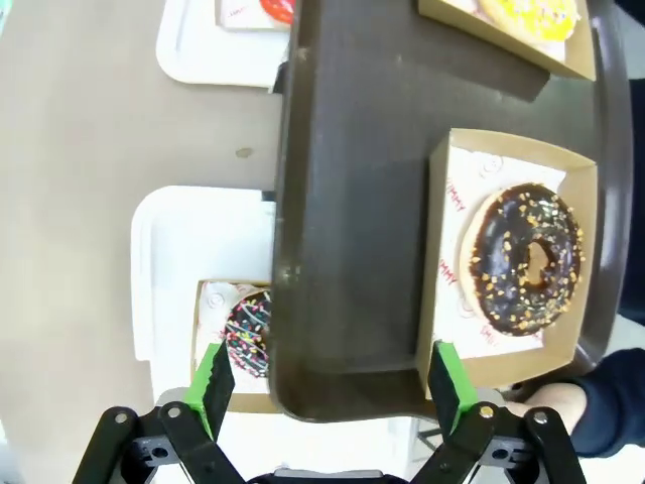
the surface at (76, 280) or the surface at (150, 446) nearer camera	the surface at (150, 446)
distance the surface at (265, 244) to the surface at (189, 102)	0.171 metres
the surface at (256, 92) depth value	0.356 metres
